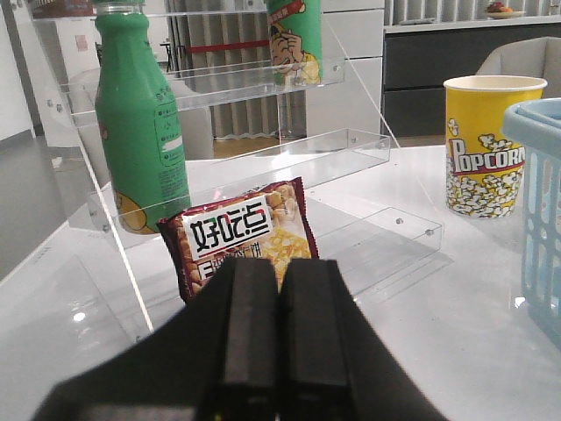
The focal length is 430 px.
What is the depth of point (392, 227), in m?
0.585
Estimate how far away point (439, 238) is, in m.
0.534
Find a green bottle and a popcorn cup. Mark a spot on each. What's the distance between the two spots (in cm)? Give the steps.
Green bottle: pixel (140, 124), depth ~ 34.7 cm
Popcorn cup: pixel (486, 144), depth ~ 54.2 cm
Gap across the image ~ 37.1 cm
Depth gap = 54.2 - 34.7 = 19.5 cm
Distance = sqrt(gap across the image**2 + depth gap**2) = sqrt(37.1**2 + 19.5**2) = 41.9 cm
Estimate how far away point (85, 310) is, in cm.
45.2
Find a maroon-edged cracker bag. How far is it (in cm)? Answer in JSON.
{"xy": [241, 232], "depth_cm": 37.0}
